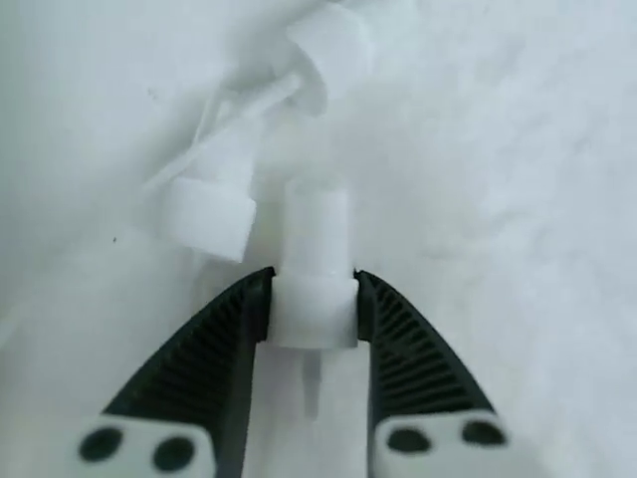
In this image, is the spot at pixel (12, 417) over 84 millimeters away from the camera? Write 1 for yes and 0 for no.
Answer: 1
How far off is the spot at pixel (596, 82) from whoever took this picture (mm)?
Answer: Roughly 146 millimeters.
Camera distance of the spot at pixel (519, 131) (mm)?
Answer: Depth: 143 millimeters.
